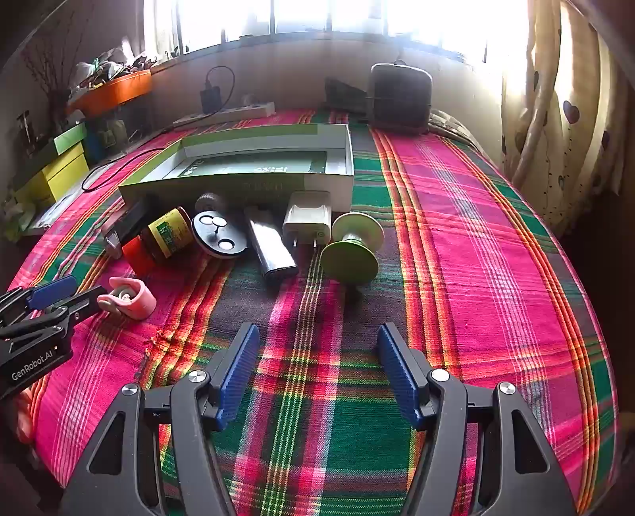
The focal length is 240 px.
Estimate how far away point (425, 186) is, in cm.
23.7
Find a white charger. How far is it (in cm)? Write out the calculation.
Location: (307, 220)
Opposite edges: (285, 217), (331, 217)
Size in the image = 331 - 285 = 46 px
Physical size ≈ 3.2 cm
Depth = focal length * physical size / size in the image = 240 * 3.2 / 46 = 16.7 cm
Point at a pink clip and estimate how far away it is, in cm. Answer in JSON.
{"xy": [129, 298], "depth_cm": 12.3}
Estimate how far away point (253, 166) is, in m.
0.263
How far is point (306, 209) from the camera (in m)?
0.170
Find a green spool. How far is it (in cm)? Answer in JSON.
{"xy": [353, 246], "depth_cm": 12.8}
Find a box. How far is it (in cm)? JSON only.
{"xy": [246, 186], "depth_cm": 18.8}
